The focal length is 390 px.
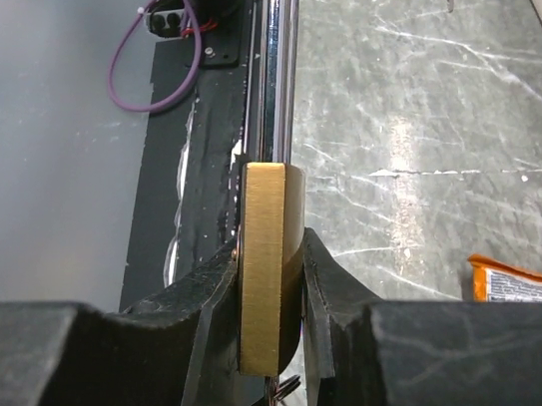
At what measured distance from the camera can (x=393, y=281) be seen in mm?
372

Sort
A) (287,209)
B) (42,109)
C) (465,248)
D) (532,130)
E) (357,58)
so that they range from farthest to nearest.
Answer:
(42,109)
(357,58)
(532,130)
(465,248)
(287,209)

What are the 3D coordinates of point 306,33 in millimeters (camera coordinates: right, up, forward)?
(46, 215, 488)

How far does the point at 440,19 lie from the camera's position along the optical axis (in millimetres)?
459

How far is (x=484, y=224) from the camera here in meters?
0.373

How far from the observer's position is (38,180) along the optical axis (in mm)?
483

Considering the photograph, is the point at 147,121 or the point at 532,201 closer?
the point at 532,201

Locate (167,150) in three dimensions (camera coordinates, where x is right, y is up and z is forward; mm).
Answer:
(-120, 62, 462)

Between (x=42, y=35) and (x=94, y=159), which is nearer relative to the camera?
(x=94, y=159)

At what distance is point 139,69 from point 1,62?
218 millimetres

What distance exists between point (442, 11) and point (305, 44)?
173 mm

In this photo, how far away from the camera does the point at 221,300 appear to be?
0.090 metres

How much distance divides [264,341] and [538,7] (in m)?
0.530

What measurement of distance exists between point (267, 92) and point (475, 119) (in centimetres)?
39.1

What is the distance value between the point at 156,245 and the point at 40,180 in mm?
181

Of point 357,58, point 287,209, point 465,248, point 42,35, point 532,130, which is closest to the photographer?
point 287,209

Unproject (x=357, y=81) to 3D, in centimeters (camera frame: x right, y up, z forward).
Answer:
(10.2, 14.3, 45.1)

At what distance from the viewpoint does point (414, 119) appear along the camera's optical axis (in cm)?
42.2

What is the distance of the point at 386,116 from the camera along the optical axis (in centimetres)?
43.0

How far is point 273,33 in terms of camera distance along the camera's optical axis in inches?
3.77

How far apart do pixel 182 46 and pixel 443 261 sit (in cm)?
40.7

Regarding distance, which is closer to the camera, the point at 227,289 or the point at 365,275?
the point at 227,289

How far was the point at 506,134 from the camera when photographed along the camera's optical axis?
0.398 metres
